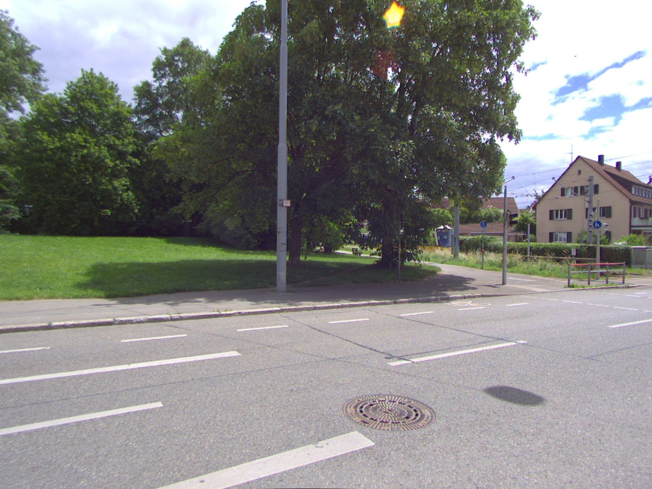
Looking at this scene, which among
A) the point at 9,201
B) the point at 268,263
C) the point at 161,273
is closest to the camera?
the point at 161,273

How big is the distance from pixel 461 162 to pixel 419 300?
5.91 m

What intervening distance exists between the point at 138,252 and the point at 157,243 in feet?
24.6

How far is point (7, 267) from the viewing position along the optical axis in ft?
45.3

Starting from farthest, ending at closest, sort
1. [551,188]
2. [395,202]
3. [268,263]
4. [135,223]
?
[551,188]
[135,223]
[268,263]
[395,202]

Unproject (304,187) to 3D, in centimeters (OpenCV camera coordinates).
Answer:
(-90, -222, 1626)

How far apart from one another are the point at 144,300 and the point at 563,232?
5678 centimetres

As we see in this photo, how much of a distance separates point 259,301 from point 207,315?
148 centimetres

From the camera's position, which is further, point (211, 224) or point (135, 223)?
point (135, 223)

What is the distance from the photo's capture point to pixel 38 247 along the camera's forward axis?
68.2 ft

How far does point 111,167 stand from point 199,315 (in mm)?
30353

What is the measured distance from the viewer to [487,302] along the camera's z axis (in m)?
11.4

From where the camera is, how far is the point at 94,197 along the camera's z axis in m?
33.5

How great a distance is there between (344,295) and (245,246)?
23768mm

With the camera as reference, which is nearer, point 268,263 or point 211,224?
point 268,263

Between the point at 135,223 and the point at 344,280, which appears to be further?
the point at 135,223

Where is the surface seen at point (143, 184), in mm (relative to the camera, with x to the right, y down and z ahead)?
(-16758, -5250, 36216)

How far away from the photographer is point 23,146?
111 ft

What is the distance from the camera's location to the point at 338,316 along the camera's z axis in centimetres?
879

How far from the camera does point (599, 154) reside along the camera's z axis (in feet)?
180

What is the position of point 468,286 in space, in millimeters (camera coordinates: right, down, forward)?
(5037, 1438, 14426)

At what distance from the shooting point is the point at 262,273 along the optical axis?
15.2m

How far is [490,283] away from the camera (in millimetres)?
15862
